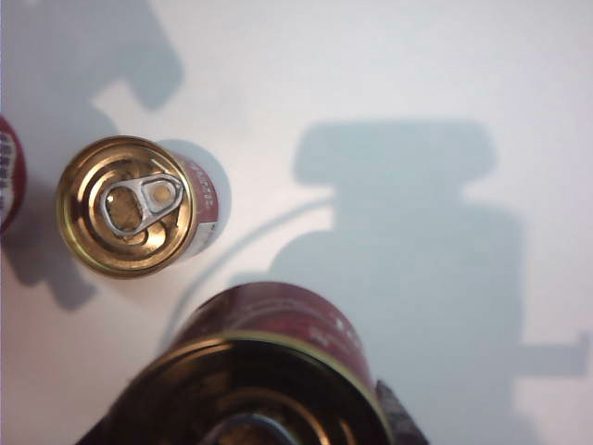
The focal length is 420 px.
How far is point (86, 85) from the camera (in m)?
0.197
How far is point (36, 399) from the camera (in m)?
0.207
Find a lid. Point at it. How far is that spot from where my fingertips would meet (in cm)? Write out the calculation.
Where the fingertips would meet: pixel (262, 385), depth ≈ 9.6 cm
Lid: pixel (124, 199), depth ≈ 16.3 cm
Forward = object depth - fingertip depth = 16.3 - 9.6 = 6.7 cm
Right of the fingertips ≈ -6.0 cm
Down from the fingertips ≈ -4.5 cm
Distance = √(forward² + right² + down²) = √(6.7² + (-6.0)² + (-4.5)²) = 10.1 cm
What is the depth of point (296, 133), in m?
0.192
